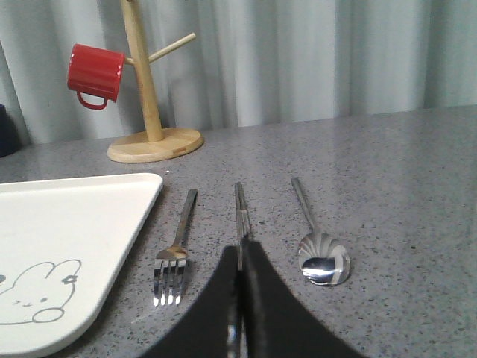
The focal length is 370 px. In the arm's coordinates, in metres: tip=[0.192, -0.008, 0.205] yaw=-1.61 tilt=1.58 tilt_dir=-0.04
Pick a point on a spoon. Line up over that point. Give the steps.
Spoon: at (323, 259)
Where the gripper would land: below the picture
Offset right in the picture ≈ 0.049 m
Offset up in the picture ≈ 0.130 m
Picture right, in the arm's axes = (cos(yaw), sin(yaw)) = (cos(-1.61), sin(-1.61)) = (-0.039, -0.999)
Picture up, in the arm's axes = (-sin(yaw), cos(yaw)) = (0.999, -0.039)
Move = offset right × picture right + offset up × picture up = 0.049 × (-0.039, -0.999) + 0.130 × (0.999, -0.039) = (0.128, -0.054) m
New position = tip + move = (0.192, -0.008) + (0.128, -0.054) = (0.320, -0.062) m
Length of the move = √(0.128² + (-0.054)²) = 0.139 m
Lined up before the move (within 0.02 m)? 0.139 ≥ 0.02, so no
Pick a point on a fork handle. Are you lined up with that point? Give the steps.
Fork handle: at (192, 193)
Where the gripper would land: below the picture
Offset right in the picture ≈ -0.066 m
Offset up in the picture ≈ 0.278 m
Picture right, in the arm's axes = (cos(yaw), sin(yaw)) = (cos(-1.61), sin(-1.61)) = (-0.039, -0.999)
Picture up, in the arm's axes = (-sin(yaw), cos(yaw)) = (0.999, -0.039)
Move = offset right × picture right + offset up × picture up = -0.066 × (-0.039, -0.999) + 0.278 × (0.999, -0.039) = (0.280, 0.055) m
New position = tip + move = (0.192, -0.008) + (0.280, 0.055) = (0.472, 0.047) m
Length of the move = √(0.280² + 0.055²) = 0.285 m
Lined up (within 0.02 m)? 0.285 ≥ 0.02, so no
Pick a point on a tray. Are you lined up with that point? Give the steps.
Tray: at (68, 230)
Where the gripper would land: below the picture
Offset right in the picture ≈ -0.179 m
Offset up in the picture ≈ 0.215 m
Picture right, in the arm's axes = (cos(yaw), sin(yaw)) = (cos(-1.61), sin(-1.61)) = (-0.039, -0.999)
Picture up, in the arm's axes = (-sin(yaw), cos(yaw)) = (0.999, -0.039)
Move = offset right × picture right + offset up × picture up = -0.179 × (-0.039, -0.999) + 0.215 × (0.999, -0.039) = (0.222, 0.170) m
New position = tip + move = (0.192, -0.008) + (0.222, 0.170) = (0.414, 0.162) m
Length of the move = √(0.222² + 0.170²) = 0.280 m
Lined up (within 0.02 m)? 0.280 ≥ 0.02, so no
